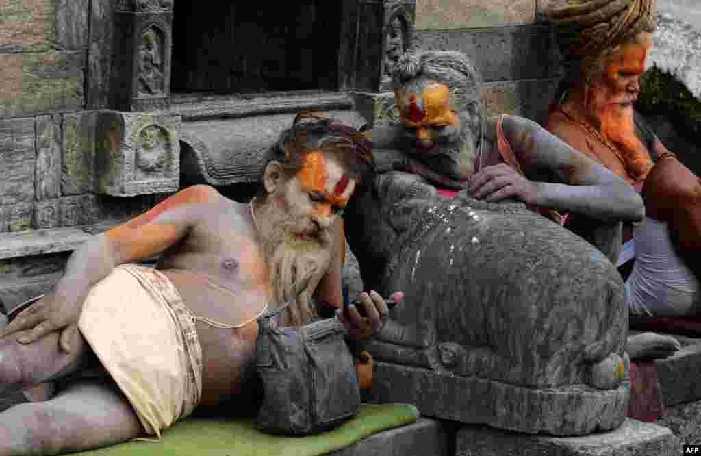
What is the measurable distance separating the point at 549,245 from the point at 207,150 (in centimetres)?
235

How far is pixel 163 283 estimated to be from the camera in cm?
840

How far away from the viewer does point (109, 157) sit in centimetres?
1022

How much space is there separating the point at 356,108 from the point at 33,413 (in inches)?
182

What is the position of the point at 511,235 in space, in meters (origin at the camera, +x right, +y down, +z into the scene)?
(0.54, 0.03, 8.93)

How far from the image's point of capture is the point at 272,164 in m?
8.94

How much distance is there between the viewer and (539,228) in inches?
357

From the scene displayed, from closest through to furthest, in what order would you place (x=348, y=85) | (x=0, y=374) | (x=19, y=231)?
1. (x=0, y=374)
2. (x=19, y=231)
3. (x=348, y=85)

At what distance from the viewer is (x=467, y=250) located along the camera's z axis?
29.5 ft

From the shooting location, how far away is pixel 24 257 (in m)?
9.89

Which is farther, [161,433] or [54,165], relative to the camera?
[54,165]

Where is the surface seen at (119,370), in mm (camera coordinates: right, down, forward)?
(-688, 425, 7994)

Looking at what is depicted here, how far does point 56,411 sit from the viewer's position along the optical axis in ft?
25.5

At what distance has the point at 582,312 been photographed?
8.67 metres

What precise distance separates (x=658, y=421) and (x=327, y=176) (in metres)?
2.46

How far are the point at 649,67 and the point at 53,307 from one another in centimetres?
800

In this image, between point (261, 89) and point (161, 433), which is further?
point (261, 89)

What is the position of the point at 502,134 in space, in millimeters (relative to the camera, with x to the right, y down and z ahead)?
(567, -348, 9998)

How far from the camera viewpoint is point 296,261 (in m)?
8.85

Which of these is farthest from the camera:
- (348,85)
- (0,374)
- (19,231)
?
(348,85)

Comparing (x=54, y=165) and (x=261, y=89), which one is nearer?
(x=54, y=165)

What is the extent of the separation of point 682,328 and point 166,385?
148 inches

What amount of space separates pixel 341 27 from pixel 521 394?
3.68 meters
